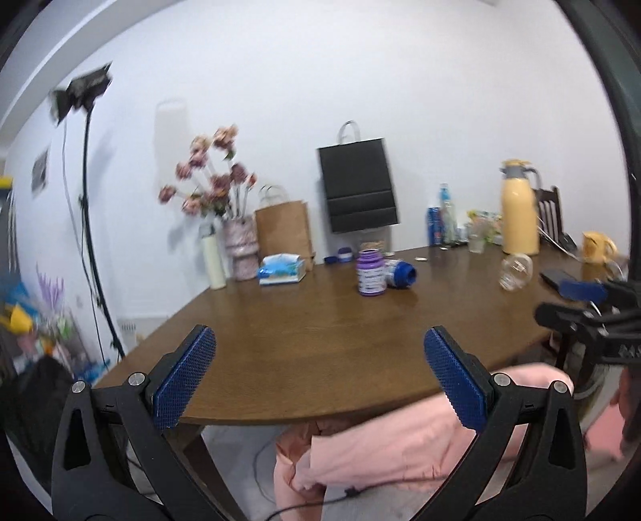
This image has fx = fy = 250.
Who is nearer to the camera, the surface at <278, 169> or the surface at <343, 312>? surface at <343, 312>
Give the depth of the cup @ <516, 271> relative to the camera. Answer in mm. 390
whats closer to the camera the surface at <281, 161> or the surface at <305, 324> surface at <305, 324>
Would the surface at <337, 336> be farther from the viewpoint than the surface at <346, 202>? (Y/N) N
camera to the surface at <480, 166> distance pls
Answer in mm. 951
